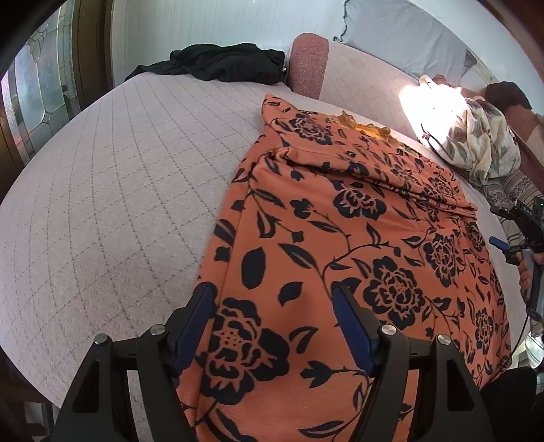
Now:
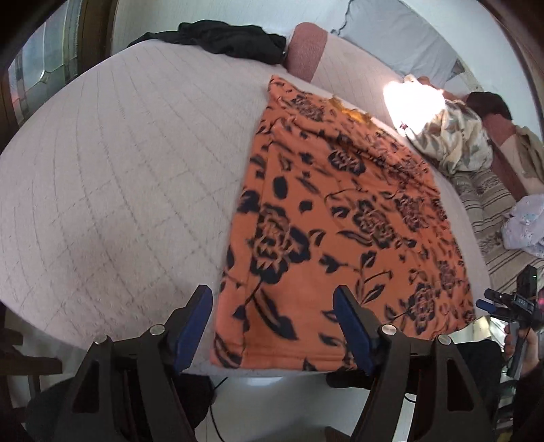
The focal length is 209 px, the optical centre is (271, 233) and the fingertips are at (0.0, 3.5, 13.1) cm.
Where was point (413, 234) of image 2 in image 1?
[448, 288]
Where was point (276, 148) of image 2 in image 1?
[256, 202]
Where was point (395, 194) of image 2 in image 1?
[425, 237]
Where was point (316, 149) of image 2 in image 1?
[315, 192]
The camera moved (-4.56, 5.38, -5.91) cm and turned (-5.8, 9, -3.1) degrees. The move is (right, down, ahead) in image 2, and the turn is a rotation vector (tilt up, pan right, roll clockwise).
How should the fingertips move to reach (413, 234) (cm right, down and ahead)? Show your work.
Same point in image 1: (448, 288)
Lens distortion: too large to triangulate
Depth ≈ 26.7 cm
Right of the camera ≈ 21.8 cm
Down from the camera ≈ 0.1 cm
Offset = (right, down, depth) - fingertips = (21.8, 0.1, 26.7) - (0.0, 3.5, 13.1) = (21.8, -3.4, 13.6) cm
Between the fingers? no
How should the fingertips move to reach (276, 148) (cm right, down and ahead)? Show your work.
Same point in image 1: (256, 202)
Lens distortion: small
With the camera's turn undone = (256, 202) rotated by (5.8, -9, 3.1) degrees = (224, 177)
Disparity in x = 224 - 276 = -52 px
Pixels from centre = 224 - 271 = -47 px
Depth = (focal length × move right - pixels from centre × move ahead) / disparity = (209 × (-4.56) - (-47) × (-5.91)) / (-52) = (-953.04 - 277.77) / (-52) = -1230.81 / (-52) = 23.7 cm
Right of the camera ≈ 0.6 cm
Down from the camera ≈ -10.1 cm
Offset = (right, down, depth) - fingertips = (0.6, -10.1, 23.7) - (0.0, 3.5, 13.1) = (0.6, -13.6, 10.6) cm
Between the fingers? no
